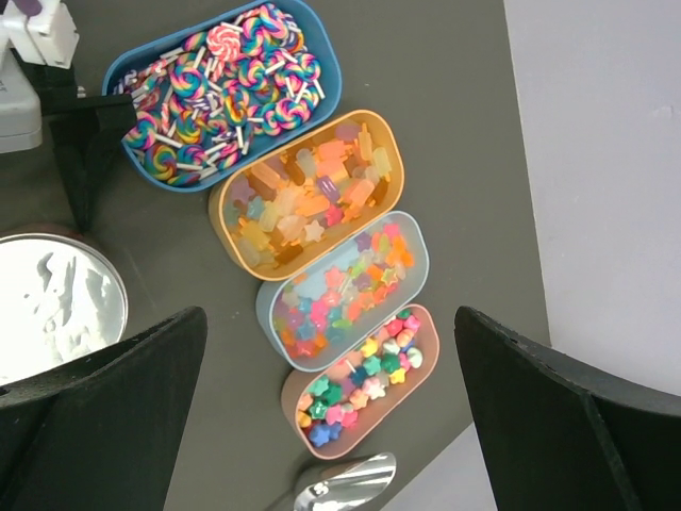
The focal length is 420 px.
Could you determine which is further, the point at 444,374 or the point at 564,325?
the point at 564,325

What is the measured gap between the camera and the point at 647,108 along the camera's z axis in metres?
0.454

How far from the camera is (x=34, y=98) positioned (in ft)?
0.501

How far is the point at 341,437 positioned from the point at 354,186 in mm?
263

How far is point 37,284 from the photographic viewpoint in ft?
0.703

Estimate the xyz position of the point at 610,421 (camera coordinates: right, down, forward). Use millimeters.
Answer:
(44, 26, 67)

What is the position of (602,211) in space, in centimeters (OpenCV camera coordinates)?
(34.5, -6.3, 54.3)

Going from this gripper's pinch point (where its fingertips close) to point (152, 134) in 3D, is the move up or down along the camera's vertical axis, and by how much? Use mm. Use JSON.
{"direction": "up", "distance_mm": 112}

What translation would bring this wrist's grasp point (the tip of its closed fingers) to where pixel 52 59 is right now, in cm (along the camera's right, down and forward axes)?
(-10.6, -9.6, 0.8)

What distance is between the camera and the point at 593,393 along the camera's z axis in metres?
0.076

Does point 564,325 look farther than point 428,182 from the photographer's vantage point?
Yes

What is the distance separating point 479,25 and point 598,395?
544 millimetres

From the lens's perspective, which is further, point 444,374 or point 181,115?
point 444,374

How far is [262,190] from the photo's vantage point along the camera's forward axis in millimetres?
367

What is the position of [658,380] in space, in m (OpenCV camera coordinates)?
(0.452, 0.173, 0.587)

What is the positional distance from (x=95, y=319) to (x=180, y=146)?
150 mm

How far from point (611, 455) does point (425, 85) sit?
468 mm

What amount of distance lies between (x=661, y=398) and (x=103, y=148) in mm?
283

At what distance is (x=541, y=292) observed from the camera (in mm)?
668

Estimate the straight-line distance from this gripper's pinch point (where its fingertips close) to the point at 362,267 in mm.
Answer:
301

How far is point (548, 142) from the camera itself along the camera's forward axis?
0.561 m

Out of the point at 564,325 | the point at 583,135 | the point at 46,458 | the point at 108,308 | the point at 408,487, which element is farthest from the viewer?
the point at 564,325

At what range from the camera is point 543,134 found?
56.2cm

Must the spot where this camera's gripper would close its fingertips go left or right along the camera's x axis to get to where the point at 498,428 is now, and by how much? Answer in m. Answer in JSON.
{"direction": "right", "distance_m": 0.046}

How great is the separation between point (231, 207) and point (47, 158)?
13.4 cm

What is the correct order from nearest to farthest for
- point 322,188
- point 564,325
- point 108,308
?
point 108,308, point 322,188, point 564,325

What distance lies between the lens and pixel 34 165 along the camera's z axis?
0.952 ft
